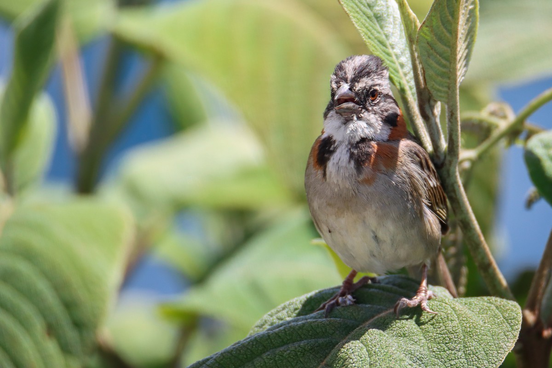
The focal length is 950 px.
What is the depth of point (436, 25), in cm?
28.5
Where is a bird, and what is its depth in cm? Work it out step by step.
Location: (373, 183)
Opposite edges: (351, 57), (397, 315)
Span in pixels = √((397 − 351)² + (315 − 57)²) = 262 px
Actual span ≈ 9.5 cm
Depth = focal length × actual span / span in pixels = 950 × 9.5 / 262 = 34.4 cm
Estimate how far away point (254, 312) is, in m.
0.45
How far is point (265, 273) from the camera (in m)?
0.48
